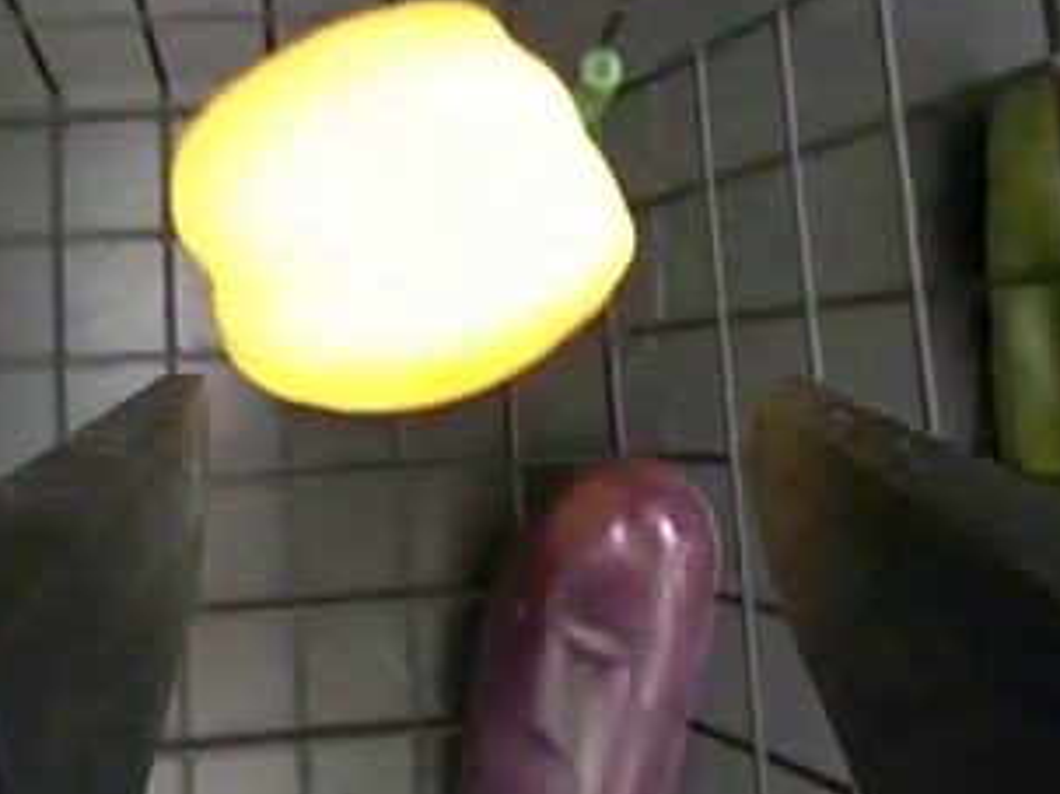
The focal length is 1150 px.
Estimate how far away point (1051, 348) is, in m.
0.25
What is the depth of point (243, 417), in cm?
25.9
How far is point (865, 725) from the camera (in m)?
0.09
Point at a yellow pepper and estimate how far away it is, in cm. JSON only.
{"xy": [404, 201], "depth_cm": 19.4}
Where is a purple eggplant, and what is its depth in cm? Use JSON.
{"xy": [582, 662], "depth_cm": 21.9}
